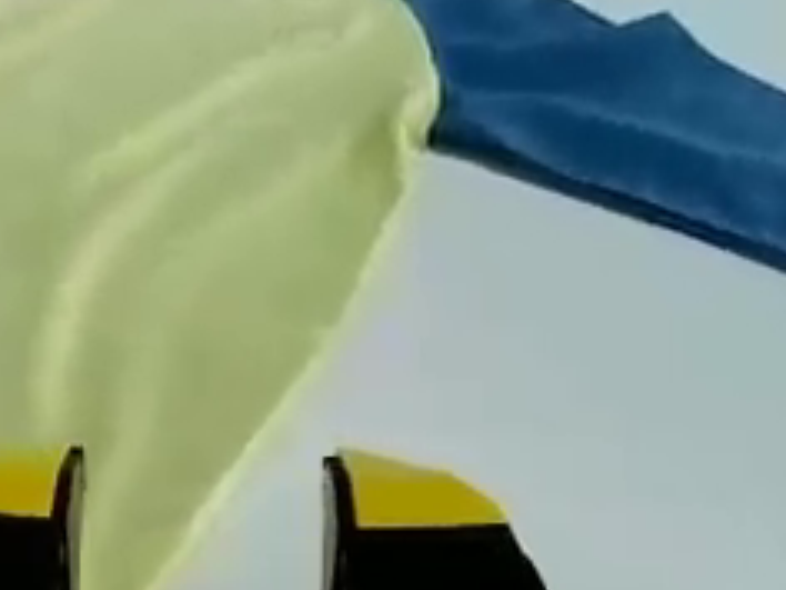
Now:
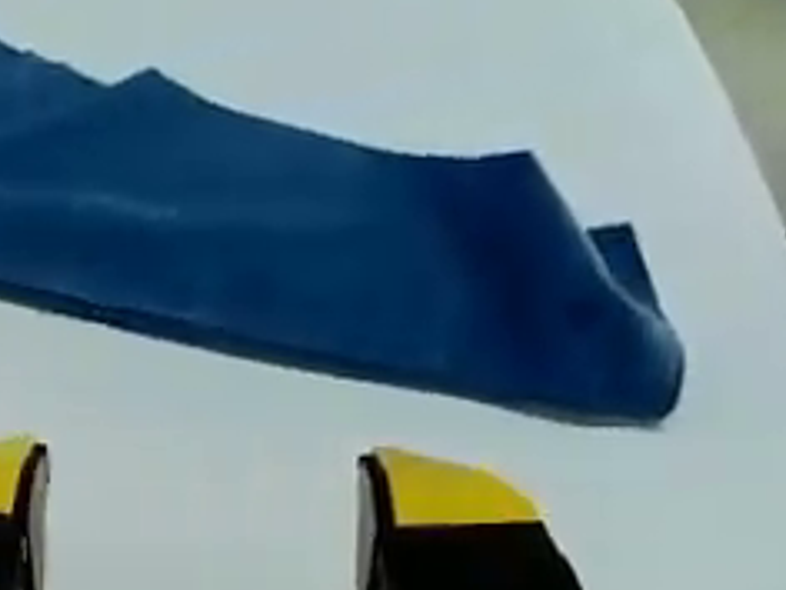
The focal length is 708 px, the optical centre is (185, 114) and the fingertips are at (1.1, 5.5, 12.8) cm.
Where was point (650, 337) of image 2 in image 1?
out of view
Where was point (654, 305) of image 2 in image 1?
out of view
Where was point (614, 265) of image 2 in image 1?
out of view
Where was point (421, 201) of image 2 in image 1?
out of view
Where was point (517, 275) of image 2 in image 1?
out of view
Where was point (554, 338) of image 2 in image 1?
out of view
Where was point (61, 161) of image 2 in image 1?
[602, 83]
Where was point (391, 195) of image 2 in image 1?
out of view
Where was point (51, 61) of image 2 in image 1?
out of view
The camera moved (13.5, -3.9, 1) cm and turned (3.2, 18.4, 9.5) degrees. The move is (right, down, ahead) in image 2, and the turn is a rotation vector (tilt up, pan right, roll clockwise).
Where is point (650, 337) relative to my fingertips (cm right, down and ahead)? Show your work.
Match in image 1: out of view, so can't triangulate
Depth ≈ 16.9 cm
Right of the camera ≈ 13.7 cm
Down from the camera ≈ 6.6 cm
Offset = (right, down, depth) − fingertips = (13.7, 6.6, 16.9) − (1.1, 5.5, 12.8) = (12.6, 1.1, 4.1) cm
Would the fingertips close on that exact spot? no
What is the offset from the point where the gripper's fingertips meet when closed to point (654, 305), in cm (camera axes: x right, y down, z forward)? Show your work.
Match in image 1: out of view, so can't triangulate
Depth ≈ 18.7 cm
Right of the camera ≈ 15.2 cm
Down from the camera ≈ 6.2 cm
Offset = (right, down, depth) − fingertips = (15.2, 6.2, 18.7) − (1.1, 5.5, 12.8) = (14.1, 0.7, 5.9) cm
Would the fingertips close on that exact spot? no
